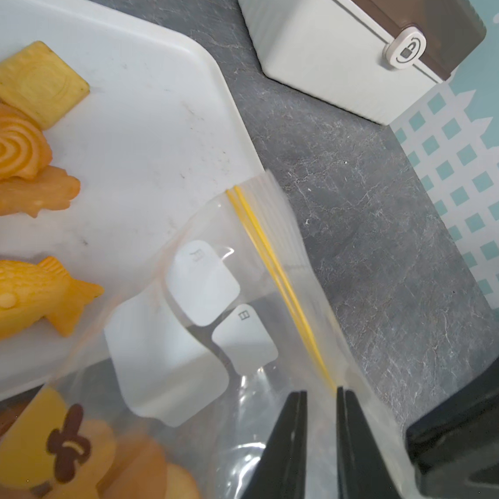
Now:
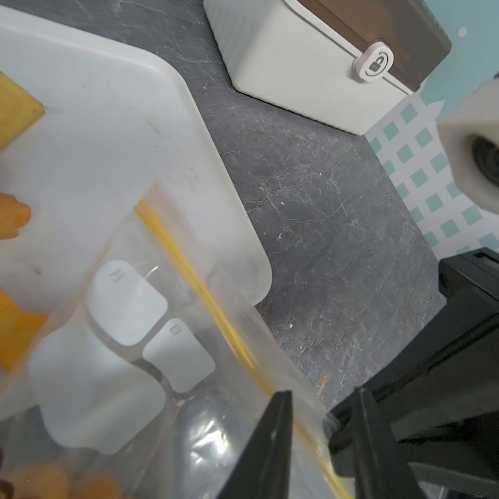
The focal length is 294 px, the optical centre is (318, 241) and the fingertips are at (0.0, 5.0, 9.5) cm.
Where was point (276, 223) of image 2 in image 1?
[304, 209]
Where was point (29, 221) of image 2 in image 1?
[78, 194]
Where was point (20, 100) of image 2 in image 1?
[69, 79]
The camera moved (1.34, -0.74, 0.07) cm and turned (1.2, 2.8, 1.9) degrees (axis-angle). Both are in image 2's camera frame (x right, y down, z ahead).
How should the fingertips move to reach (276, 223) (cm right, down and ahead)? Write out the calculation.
In image 1: (304, 209)
Lens distortion: small, but non-square pixels can throw off triangulation
Depth ≈ 33.3 cm
Right of the camera = (x - centre x) × depth / focal length = (276 - 318) × 33.3 / 294 = -4.8 cm
Down from the camera = (y - centre y) × depth / focal length = (223 - 241) × 33.3 / 294 = -2.0 cm
Offset = (right, down, depth) - fingertips = (-4.8, -2.0, 33.3) - (0.0, 5.0, 9.5) = (-4.8, -7.0, 23.8) cm
Between the fingers? no
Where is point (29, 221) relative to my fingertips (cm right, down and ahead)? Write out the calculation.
In image 1: (78, 194)
Lens distortion: small
Corrected for the turn = (78, 194) rotated by (-1.2, -2.8, -1.9) degrees = (52, 207)
Shift in x = 52 - 29 = 23 px
Pixels from centre = 52 - 318 = -266 px
Depth = (focal length × move right - pixels from centre × move ahead) / shift = (294 × 1.34 - (-266) × 0.07) / 23 = (393.96 - (-18.62)) / 23 = 412.58 / 23 = 17.9 cm
Right of the camera = (x - centre x) × depth / focal length = (29 - 318) × 17.9 / 294 = -17.6 cm
Down from the camera = (y - centre y) × depth / focal length = (221 - 241) × 17.9 / 294 = -1.2 cm
Offset = (right, down, depth) - fingertips = (-17.6, -1.2, 17.9) - (0.0, 5.0, 9.5) = (-17.6, -6.2, 8.4) cm
Between the fingers? no
